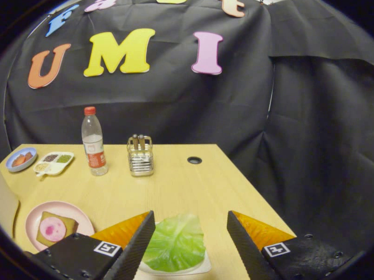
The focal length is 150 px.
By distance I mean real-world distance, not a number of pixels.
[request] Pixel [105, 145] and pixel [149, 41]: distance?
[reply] ~64.6 cm.
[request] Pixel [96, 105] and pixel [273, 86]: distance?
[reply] ~100.5 cm.
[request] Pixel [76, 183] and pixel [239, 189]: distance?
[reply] ~51.0 cm.
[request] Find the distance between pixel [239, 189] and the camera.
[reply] ~41.9 cm.
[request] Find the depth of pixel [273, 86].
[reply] ~74.7 cm.
